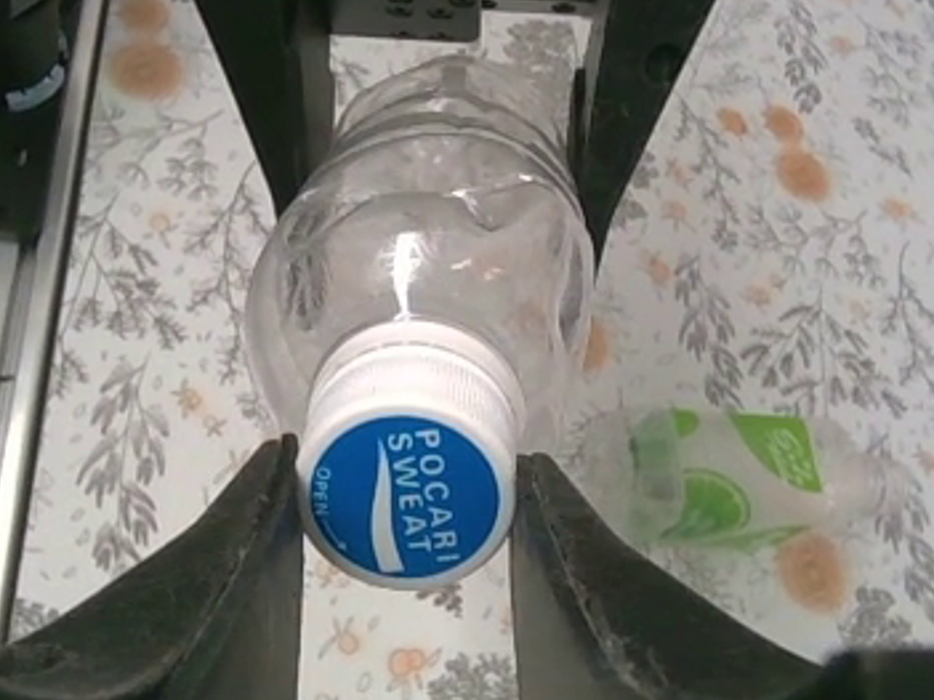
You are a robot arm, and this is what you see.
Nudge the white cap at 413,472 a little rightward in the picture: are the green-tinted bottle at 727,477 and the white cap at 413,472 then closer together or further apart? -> Closer together
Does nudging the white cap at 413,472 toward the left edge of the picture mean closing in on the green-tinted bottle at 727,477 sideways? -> No
